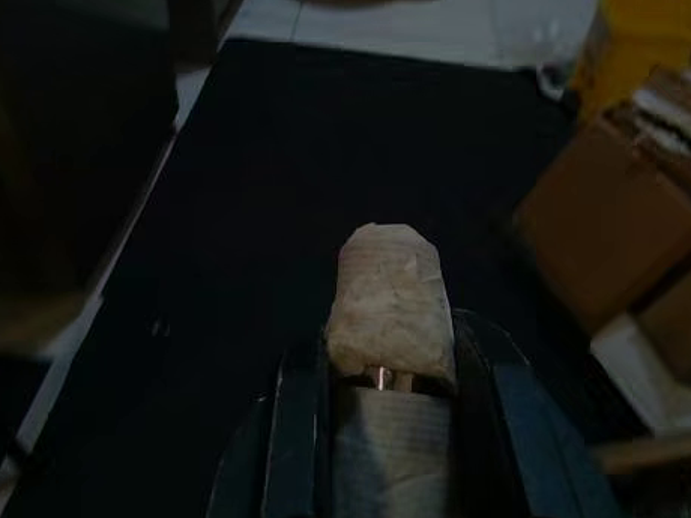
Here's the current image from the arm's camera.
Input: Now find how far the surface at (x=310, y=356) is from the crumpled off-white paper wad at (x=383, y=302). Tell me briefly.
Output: 0.016 m
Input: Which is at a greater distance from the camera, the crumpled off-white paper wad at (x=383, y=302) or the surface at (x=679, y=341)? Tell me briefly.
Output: Farther: the surface at (x=679, y=341)
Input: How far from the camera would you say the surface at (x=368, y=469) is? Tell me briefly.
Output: I'd say 0.084 m.
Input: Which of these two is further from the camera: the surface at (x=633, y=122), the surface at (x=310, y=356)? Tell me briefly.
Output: The surface at (x=633, y=122).
